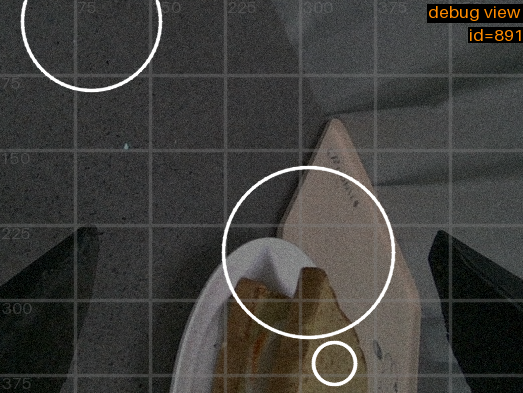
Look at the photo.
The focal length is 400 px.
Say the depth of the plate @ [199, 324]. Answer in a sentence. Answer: From where the picture was taken, the plate @ [199, 324] is about 24.2 cm away.
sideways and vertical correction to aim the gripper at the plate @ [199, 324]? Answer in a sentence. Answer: Lining up the fingers on the plate @ [199, 324] means moving them 2.4 cm left and 13.3 cm down.
